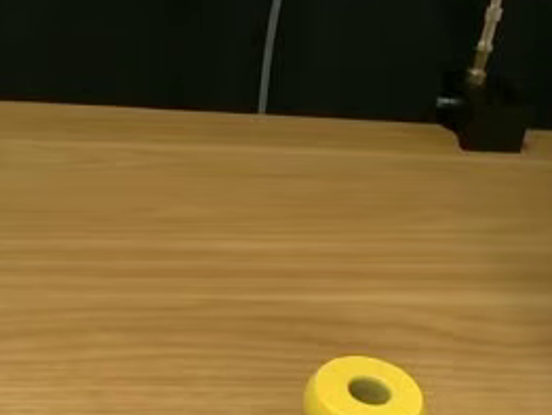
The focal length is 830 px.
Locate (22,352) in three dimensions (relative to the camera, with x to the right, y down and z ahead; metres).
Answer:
(-0.110, 0.063, 0.346)

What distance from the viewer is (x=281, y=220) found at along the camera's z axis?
0.49 meters

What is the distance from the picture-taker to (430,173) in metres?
0.57

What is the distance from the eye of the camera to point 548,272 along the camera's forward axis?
1.544 ft

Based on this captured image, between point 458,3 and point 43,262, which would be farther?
point 458,3

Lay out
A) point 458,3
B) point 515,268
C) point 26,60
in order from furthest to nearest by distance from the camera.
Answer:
point 458,3 > point 26,60 > point 515,268

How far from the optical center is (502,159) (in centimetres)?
61.2

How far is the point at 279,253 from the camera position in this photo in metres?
0.45

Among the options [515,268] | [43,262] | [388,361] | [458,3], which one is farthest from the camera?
[458,3]

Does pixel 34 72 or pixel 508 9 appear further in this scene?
pixel 508 9

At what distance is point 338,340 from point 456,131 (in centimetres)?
28.9

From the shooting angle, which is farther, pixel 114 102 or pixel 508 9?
pixel 508 9

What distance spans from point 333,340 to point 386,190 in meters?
0.17

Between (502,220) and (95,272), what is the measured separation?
257 millimetres

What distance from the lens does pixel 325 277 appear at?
0.43 meters

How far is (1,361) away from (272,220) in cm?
19.5

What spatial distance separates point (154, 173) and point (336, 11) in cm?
25.1

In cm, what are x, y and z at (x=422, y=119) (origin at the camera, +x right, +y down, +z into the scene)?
(12.5, -7.6, 74.2)

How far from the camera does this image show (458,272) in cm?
45.8

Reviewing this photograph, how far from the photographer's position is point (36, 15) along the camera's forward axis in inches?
25.46

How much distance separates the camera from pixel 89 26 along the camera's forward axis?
656 mm

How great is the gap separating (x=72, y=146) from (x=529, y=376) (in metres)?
0.32

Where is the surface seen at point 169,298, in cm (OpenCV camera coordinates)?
(-5.2, 4.4, 39.9)
